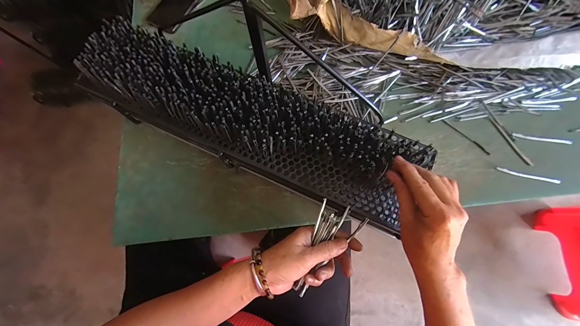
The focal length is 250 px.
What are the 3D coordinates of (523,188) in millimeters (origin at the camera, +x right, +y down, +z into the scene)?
(417, 46, 440)

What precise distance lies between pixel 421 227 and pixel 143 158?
1.615 feet

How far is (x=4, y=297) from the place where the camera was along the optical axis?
103.7 centimetres

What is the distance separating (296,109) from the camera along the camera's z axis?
36.2 cm

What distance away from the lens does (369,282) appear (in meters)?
0.96

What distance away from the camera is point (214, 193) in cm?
45.8

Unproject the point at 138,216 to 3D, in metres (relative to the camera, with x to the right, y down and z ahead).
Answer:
(-0.275, 0.097, 0.448)

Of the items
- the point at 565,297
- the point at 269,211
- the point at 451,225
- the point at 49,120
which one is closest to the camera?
the point at 451,225

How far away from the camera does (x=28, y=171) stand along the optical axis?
123.0 cm

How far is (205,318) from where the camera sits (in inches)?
11.71

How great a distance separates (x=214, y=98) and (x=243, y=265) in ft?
0.79

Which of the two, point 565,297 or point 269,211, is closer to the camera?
point 269,211

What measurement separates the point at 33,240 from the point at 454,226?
5.091 feet

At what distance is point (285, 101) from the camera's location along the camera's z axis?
36.6 cm

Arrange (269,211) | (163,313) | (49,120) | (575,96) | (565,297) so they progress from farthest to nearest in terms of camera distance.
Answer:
(49,120) → (565,297) → (575,96) → (269,211) → (163,313)

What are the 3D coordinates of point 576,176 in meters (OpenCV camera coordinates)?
(0.515, 0.024, 0.444)

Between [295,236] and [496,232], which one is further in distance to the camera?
[496,232]

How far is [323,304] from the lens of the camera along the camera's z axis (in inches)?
16.70

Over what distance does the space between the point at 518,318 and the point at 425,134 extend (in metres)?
0.98

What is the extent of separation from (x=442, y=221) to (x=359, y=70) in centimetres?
36.2

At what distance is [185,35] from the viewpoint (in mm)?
565

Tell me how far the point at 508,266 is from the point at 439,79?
921 mm
